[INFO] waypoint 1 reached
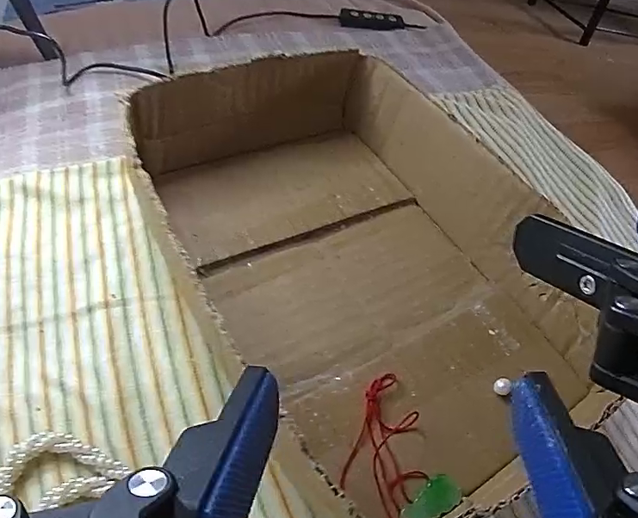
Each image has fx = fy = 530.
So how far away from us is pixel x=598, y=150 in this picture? That's 108.7 cm.
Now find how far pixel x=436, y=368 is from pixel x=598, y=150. It's about 106.8 cm.
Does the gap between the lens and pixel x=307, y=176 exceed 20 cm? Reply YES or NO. YES.
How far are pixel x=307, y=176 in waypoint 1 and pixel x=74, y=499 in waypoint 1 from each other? It comes to 22.7 cm.
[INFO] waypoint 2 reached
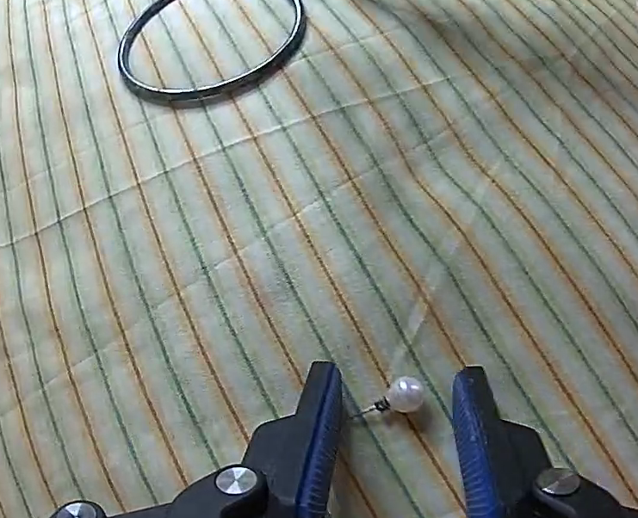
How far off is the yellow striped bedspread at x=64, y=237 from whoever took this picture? Close to 14.8 cm.
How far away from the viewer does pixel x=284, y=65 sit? Estimated at 16.8 cm.
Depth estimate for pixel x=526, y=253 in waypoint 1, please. About 15.4 cm.
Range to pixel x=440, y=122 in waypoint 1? 30.3 cm.
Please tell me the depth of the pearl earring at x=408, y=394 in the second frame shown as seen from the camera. It's 12.0 cm away.
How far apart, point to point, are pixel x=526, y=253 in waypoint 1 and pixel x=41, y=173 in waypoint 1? I get 28.4 cm.
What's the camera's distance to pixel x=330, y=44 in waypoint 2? I'd estimate 17.2 cm.
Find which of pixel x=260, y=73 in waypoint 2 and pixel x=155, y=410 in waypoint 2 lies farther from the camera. pixel x=260, y=73 in waypoint 2
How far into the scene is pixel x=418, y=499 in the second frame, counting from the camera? I'd estimate 11.3 cm.
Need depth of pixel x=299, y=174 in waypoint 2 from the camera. Roughly 14.9 cm from the viewpoint.
